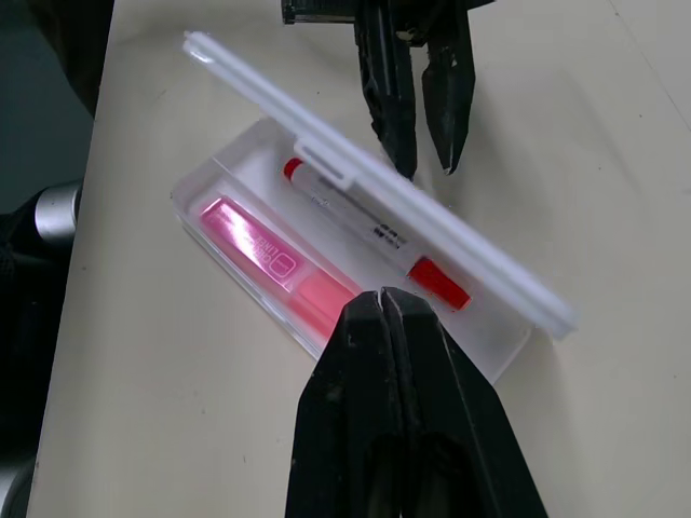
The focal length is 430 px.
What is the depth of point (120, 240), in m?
0.243
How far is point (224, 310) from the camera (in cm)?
21.6
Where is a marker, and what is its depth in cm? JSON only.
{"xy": [402, 253], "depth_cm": 22.1}
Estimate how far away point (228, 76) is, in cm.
16.6
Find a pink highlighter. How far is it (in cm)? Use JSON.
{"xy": [265, 258], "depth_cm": 22.4}
